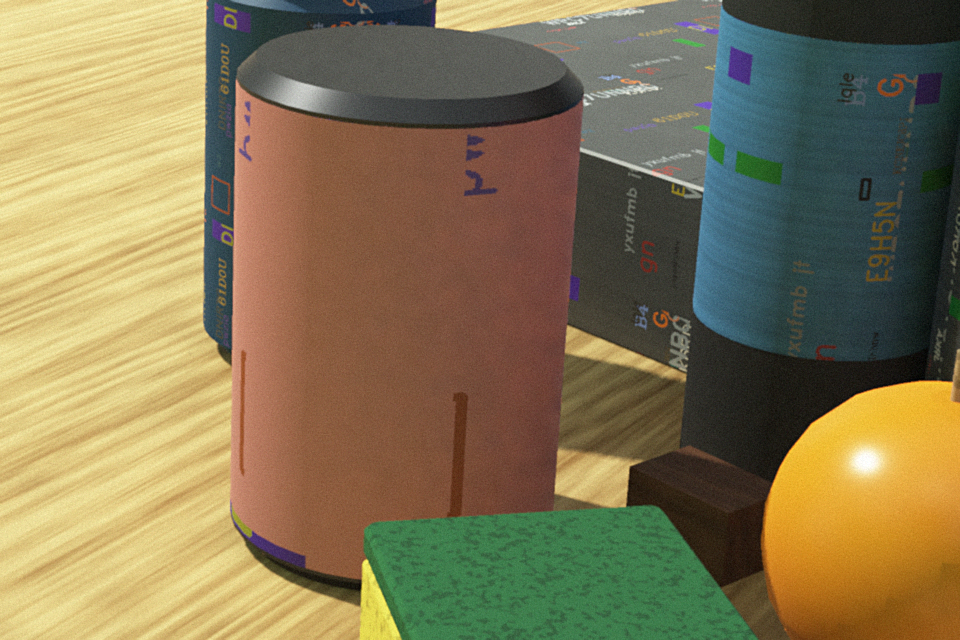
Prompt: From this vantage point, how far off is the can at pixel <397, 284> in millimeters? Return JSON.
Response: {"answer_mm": 424}

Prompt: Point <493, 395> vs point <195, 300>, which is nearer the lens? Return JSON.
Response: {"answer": "point <493, 395>"}

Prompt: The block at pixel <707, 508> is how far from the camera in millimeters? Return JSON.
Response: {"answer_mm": 463}

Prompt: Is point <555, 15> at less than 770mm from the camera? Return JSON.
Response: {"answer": false}

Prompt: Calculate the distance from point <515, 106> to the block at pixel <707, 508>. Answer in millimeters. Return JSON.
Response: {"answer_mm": 103}

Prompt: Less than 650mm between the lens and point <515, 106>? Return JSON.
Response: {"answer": true}

